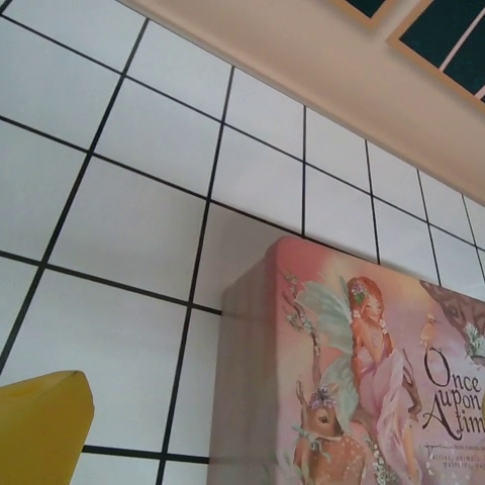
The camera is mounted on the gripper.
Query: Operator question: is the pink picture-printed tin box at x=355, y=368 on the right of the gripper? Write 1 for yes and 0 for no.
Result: 1
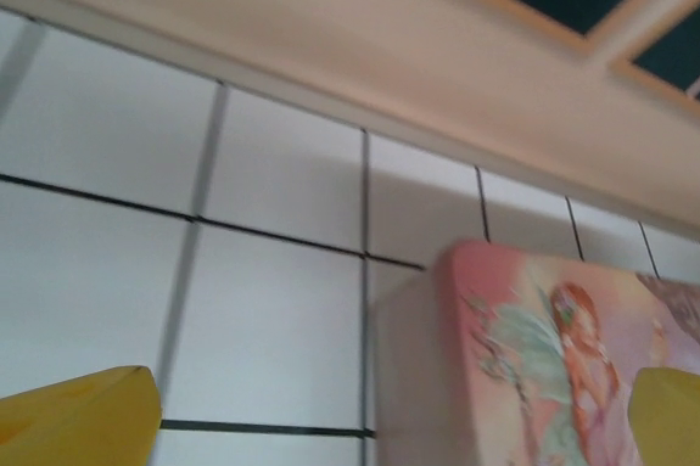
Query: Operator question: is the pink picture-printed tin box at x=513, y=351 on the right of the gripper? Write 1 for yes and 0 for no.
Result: 1
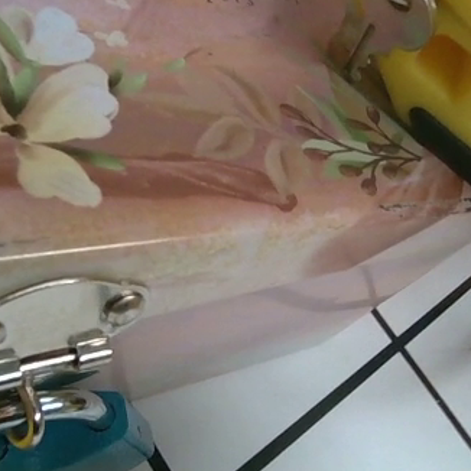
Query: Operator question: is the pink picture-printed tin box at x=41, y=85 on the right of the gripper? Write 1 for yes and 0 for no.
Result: 0
